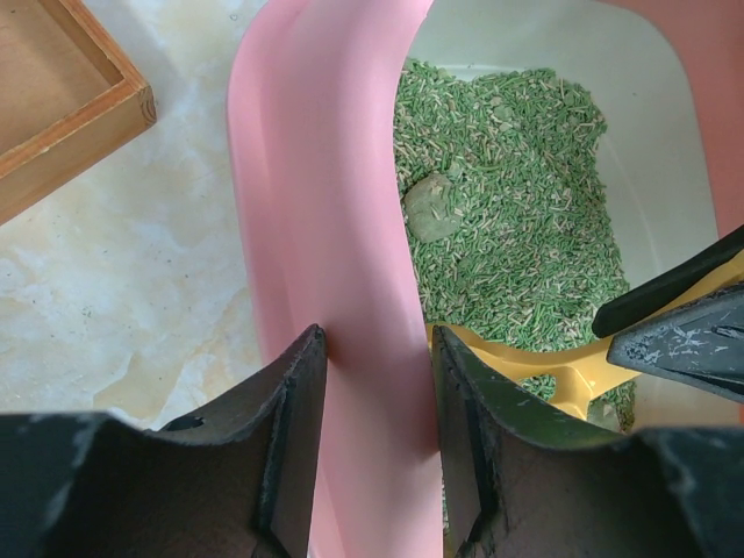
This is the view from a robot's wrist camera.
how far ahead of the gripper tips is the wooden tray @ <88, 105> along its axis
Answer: 8.3 centimeters
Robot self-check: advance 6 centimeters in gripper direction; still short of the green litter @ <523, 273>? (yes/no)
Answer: yes
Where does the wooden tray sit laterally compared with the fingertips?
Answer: left: 11.5 centimeters
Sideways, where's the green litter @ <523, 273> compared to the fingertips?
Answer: right: 8.6 centimeters
